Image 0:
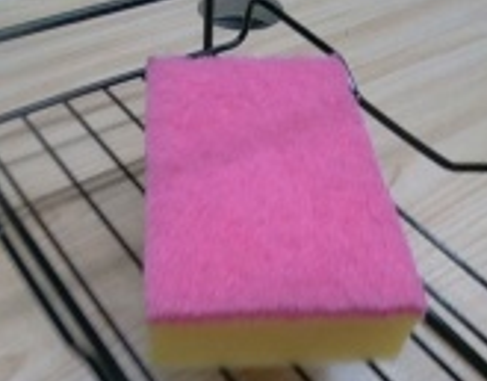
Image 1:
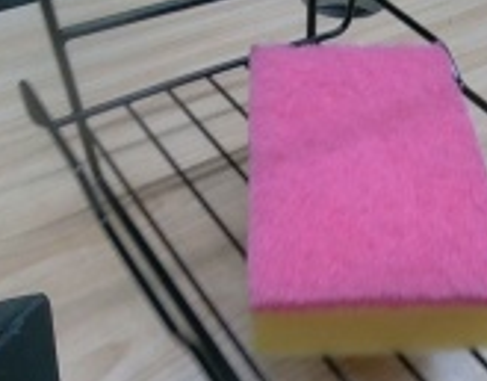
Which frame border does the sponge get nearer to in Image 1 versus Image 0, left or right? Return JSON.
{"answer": "right"}
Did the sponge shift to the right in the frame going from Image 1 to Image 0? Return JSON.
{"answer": "no"}
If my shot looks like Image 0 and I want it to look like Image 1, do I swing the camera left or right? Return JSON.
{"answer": "left"}
